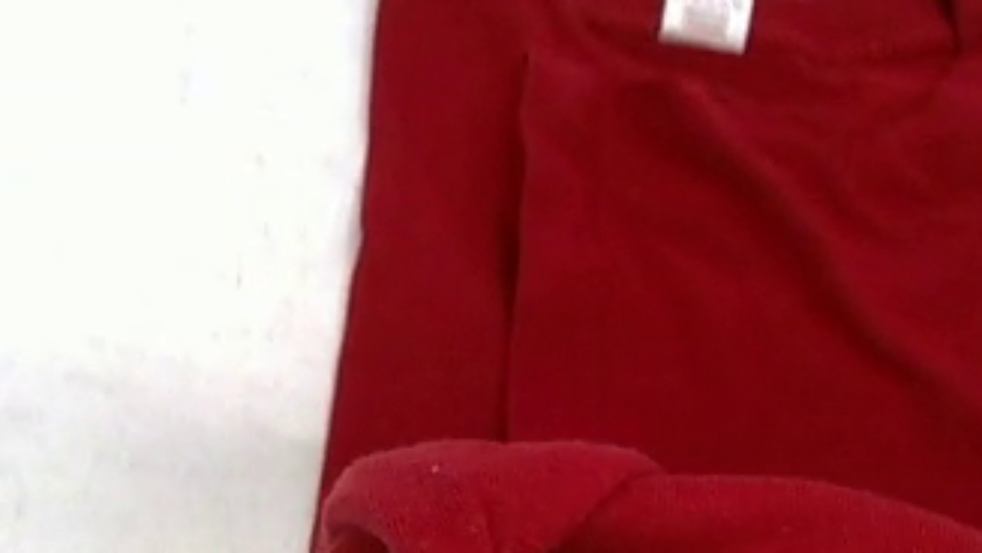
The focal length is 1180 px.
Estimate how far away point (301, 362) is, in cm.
30.8
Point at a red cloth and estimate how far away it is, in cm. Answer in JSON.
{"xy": [878, 250], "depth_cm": 33.8}
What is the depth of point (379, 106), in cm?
33.6
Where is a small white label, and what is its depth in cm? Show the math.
Location: (704, 16)
Endpoints: (663, 6), (749, 20)
Size in the image = sqrt((749 - 663)^2 + (20 - 6)^2) = 87 px
Physical size ≈ 2.6 cm
Distance from the camera = focal length * physical size / size in the image = 1180 * 2.6 / 87 = 35.3 cm
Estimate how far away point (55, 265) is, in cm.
30.7
